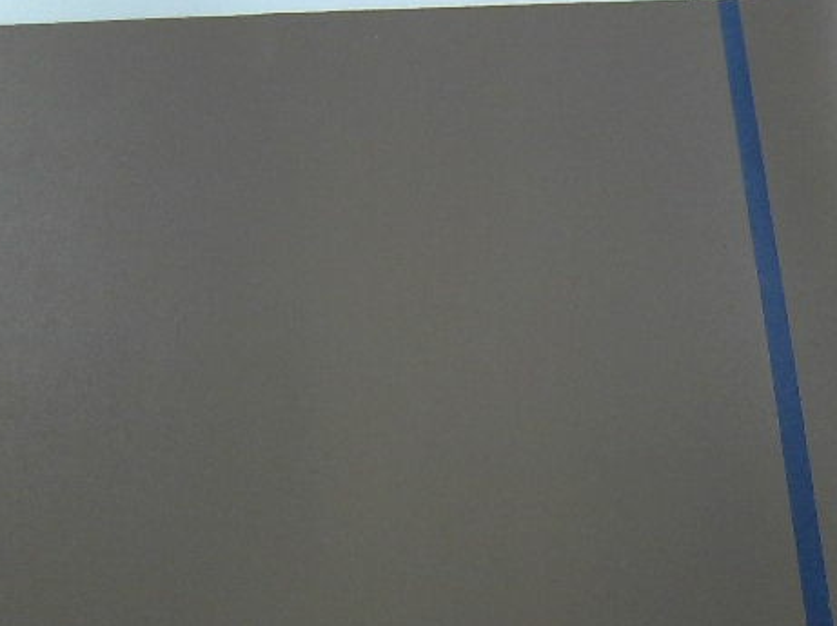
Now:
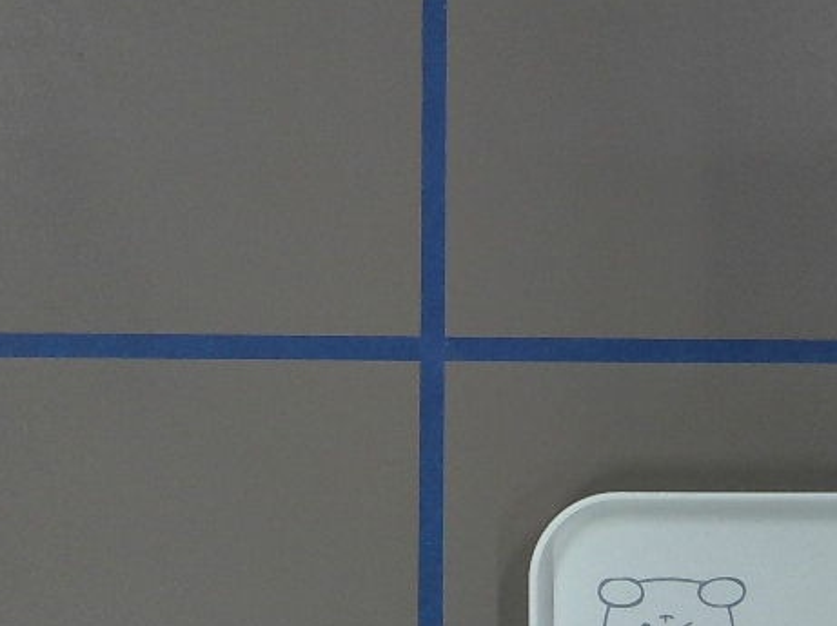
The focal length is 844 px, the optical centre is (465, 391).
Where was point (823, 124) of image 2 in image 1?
[202, 623]
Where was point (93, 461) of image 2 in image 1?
out of view
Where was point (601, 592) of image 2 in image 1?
out of view
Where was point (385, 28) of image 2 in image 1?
out of view
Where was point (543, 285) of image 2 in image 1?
out of view
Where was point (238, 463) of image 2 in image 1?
out of view
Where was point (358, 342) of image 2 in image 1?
out of view
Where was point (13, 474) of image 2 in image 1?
out of view
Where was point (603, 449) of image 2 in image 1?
out of view
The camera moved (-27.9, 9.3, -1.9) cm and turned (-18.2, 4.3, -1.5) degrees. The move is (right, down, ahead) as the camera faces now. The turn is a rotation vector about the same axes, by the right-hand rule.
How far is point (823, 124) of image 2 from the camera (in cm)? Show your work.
Match in image 1: (202, 623)
Lens distortion: small
Corrected for the turn = (202, 623) rotated by (18.2, -4.3, 1.5) degrees = (138, 344)
Disparity in x = 138 - 823 = -685 px
Pixels from centre = 138 - 465 = -327 px
Depth = (focal length · move right - pixels from centre · move ahead) / disparity = (844 · (-27.9) - (-327) · (-1.9)) / (-685) = (-23547.6 - 621.3) / (-685) = -24168.9 / (-685) = 35.3 cm
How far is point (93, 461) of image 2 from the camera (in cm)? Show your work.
Match in image 1: out of view, so can't triangulate
Depth by eye ≈ 33.7 cm
